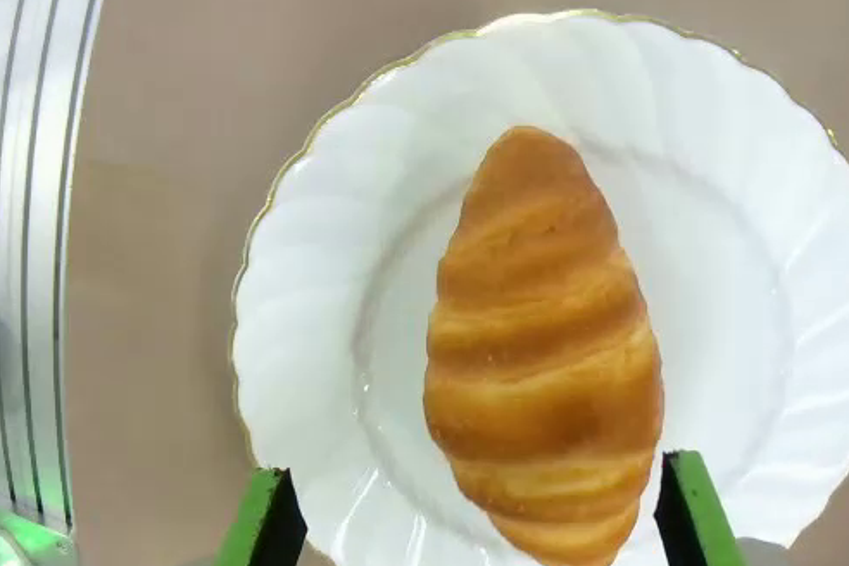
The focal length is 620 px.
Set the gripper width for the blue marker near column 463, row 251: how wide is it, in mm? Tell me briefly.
I can't spot any blue marker.

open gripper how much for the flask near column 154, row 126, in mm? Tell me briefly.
I don't see the flask anywhere in the frame.

How wide should I open the fingers to get around the bread near column 542, row 347, in mm? Tell me briefly.
The bread near column 542, row 347: about 63 millimeters.

Locate the plate and estimate the distance from the camera (mm).
column 735, row 261, 180 millimeters

